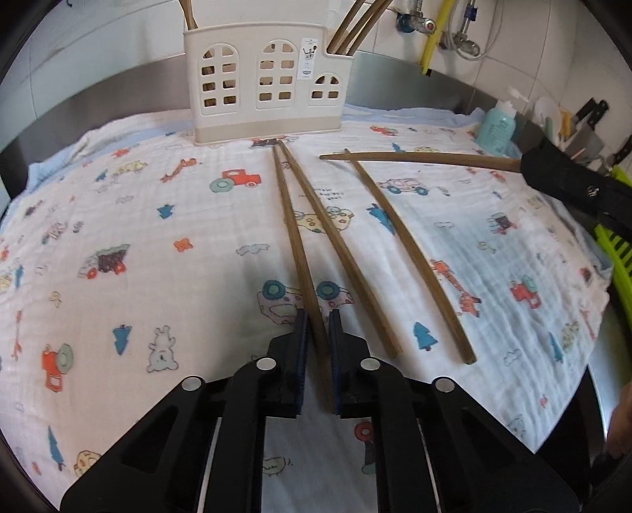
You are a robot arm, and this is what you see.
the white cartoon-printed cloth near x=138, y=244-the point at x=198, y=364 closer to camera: the point at x=198, y=364
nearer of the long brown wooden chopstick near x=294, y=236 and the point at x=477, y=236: the long brown wooden chopstick near x=294, y=236
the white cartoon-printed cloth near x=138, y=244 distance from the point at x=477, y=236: 287 millimetres
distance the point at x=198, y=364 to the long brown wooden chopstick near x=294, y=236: 100 millimetres
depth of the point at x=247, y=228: 165 millimetres
